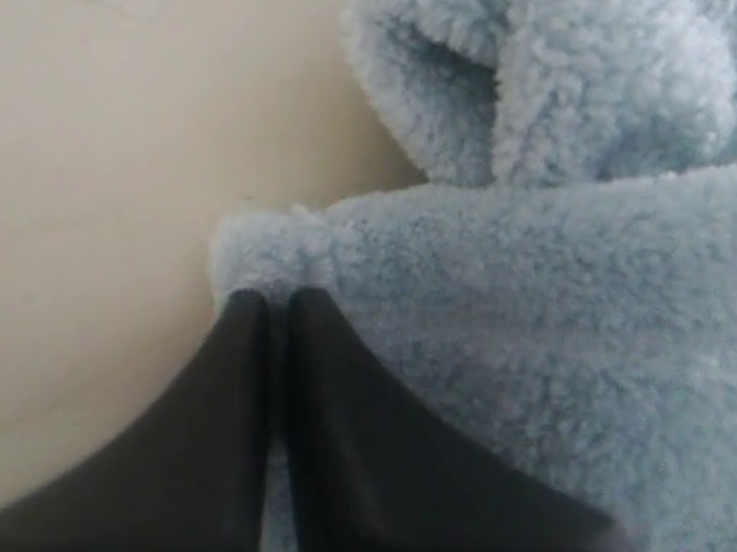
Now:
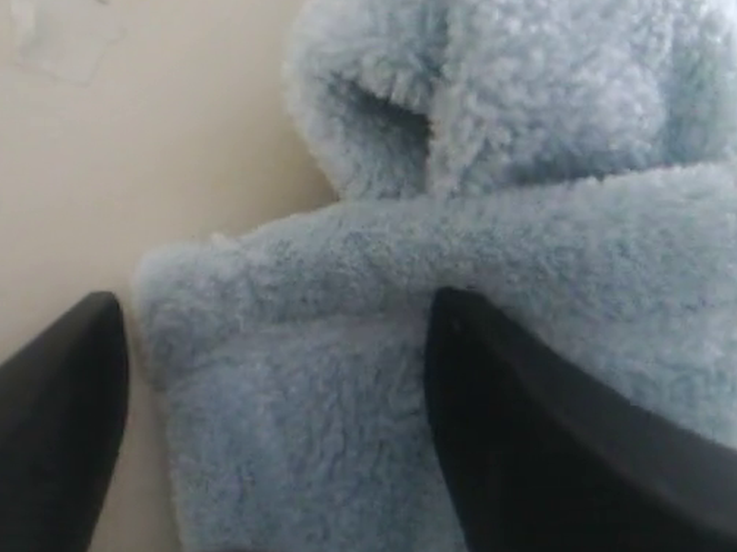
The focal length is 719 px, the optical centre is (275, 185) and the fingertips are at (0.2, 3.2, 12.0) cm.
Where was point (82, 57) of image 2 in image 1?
out of view
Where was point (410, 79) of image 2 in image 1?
[470, 24]
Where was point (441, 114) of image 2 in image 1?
[507, 68]
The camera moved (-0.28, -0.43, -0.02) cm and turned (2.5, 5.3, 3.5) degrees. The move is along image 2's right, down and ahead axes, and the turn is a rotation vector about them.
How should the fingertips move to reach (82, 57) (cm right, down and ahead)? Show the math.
In image 1: out of view, so can't triangulate
Estimated depth ~ 14.1 cm
Right of the camera = (x - centre x) * depth / focal length = (82 - 275) * 14.1 / 719 = -3.8 cm
Down from the camera = (y - centre y) * depth / focal length = (57 - 185) * 14.1 / 719 = -2.5 cm
Offset = (right, down, depth) - fingertips = (-3.8, -2.5, 14.1) - (0.2, 3.2, 12.0) = (-4.0, -5.7, 2.1) cm
Between the fingers? no
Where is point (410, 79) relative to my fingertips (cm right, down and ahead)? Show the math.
In image 1: (470, 24)
Lens distortion: small
Corrected for the turn = (470, 24) rotated by (-2.5, -5.3, -3.5) degrees = (390, 50)
Disparity in y = 50 - 79 = -29 px
Pixels from centre = 50 - 185 = -135 px
Depth = (focal length * move down - pixels from centre * move ahead) / disparity = (719 * (-0.43) - (-135) * (-0.02)) / (-29) = (-309.17 - 2.7) / (-29) = -311.87 / (-29) = 10.8 cm
Right of the camera = (x - centre x) * depth / focal length = (410 - 275) * 10.8 / 719 = 2.0 cm
Down from the camera = (y - centre y) * depth / focal length = (79 - 185) * 10.8 / 719 = -1.6 cm
Offset = (right, down, depth) - fingertips = (2.0, -1.6, 10.8) - (0.2, 3.2, 12.0) = (1.8, -4.8, -1.2) cm
Between the fingers? no
